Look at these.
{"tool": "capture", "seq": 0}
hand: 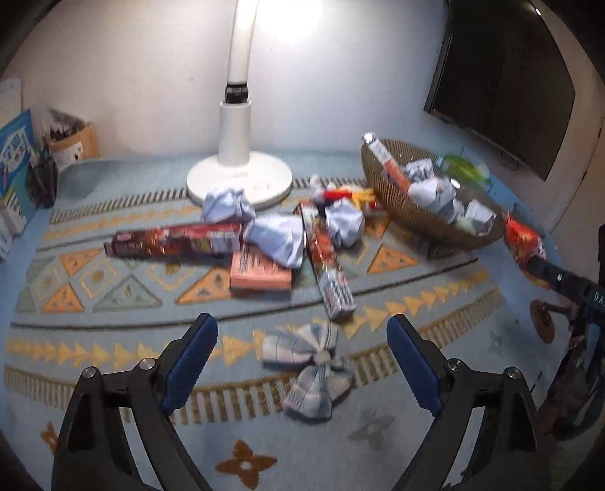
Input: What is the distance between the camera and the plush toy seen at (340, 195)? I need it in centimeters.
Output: 25.9
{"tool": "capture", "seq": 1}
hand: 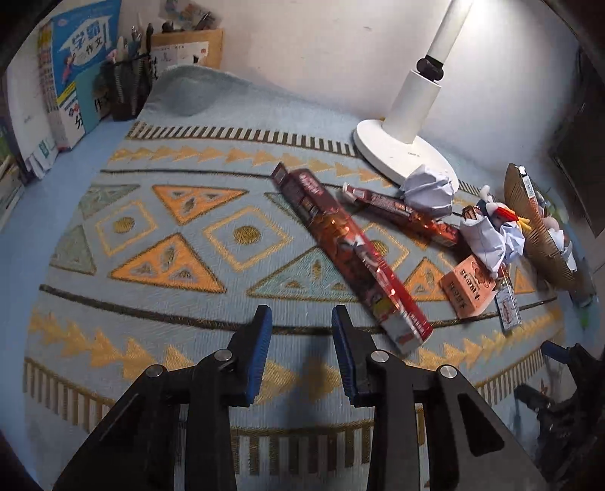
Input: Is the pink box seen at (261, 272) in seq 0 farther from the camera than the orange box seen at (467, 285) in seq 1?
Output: Yes.
